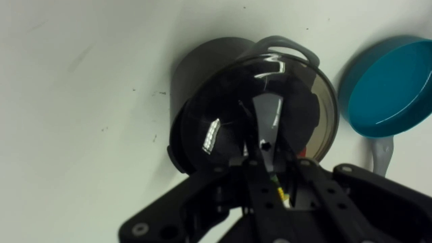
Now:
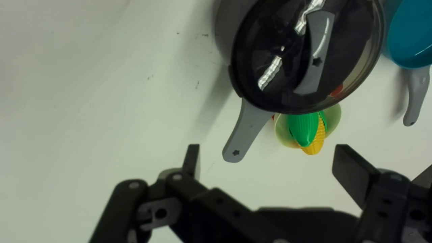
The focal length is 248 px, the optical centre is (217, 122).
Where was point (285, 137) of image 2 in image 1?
hidden
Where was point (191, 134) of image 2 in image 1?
[149, 184]
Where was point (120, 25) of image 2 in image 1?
[73, 79]
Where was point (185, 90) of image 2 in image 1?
[143, 143]
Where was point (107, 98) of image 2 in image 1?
[58, 146]
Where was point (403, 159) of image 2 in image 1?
hidden
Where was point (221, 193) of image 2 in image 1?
on the gripper
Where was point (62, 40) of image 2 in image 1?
[10, 90]
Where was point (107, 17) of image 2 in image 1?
[59, 71]
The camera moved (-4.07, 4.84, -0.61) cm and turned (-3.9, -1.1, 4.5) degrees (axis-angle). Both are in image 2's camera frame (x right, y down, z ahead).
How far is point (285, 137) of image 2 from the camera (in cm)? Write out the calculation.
In image 1: hidden, so can't triangulate
Depth by eye ≈ 30.2 cm
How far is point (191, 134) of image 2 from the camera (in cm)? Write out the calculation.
In image 1: (149, 184)
Lens distortion: small
Without the rotation = (149, 184) rotated by (3.9, 1.1, -4.5) degrees = (159, 171)
Disparity in y = 171 − 134 = 37 px
Pixels from centre = 171 − 122 = 49 px
Depth = (focal length × move down − pixels from centre × move ahead) / disparity = (248 × 4.84 − 49 × (-0.61)) / 37 = (1200.32 − (-29.89)) / 37 = 1230.21 / 37 = 33.2 cm
